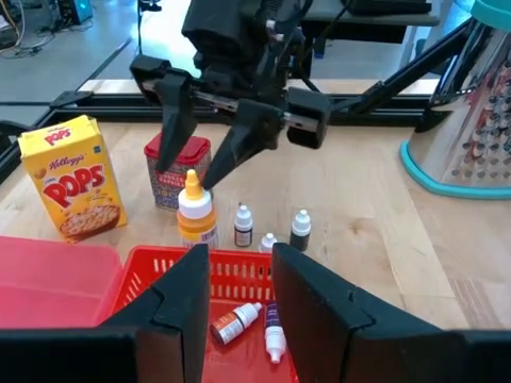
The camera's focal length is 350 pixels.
the orange-capped bottle fingertip range (centimetres)	17.2
the yellow cereal box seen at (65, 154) fingertip range (centimetres)	25.4
the yellow cap fingertip range (centimetres)	16.7
